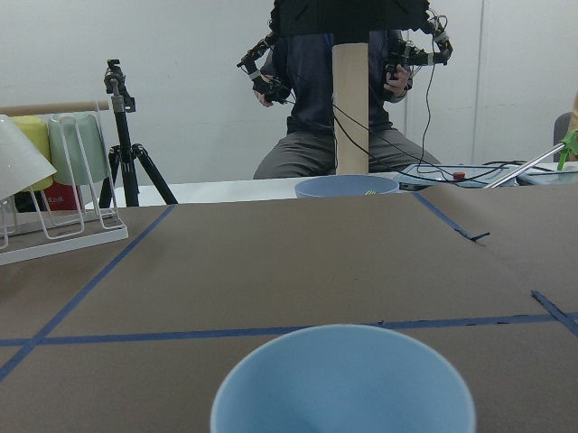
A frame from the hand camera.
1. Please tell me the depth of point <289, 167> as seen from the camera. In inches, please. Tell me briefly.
Point <289, 167> is at a depth of 57.3 in.
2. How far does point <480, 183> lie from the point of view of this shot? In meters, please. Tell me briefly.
In this image, the depth of point <480, 183> is roughly 1.018 m.
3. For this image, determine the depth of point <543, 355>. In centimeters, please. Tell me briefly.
Point <543, 355> lies at roughly 27.3 cm from the camera.
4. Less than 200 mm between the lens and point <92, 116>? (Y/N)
N.
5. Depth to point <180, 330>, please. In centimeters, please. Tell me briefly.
Point <180, 330> lies at roughly 32.8 cm from the camera.
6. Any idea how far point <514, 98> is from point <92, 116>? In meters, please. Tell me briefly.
Point <514, 98> and point <92, 116> are 2.555 m apart.
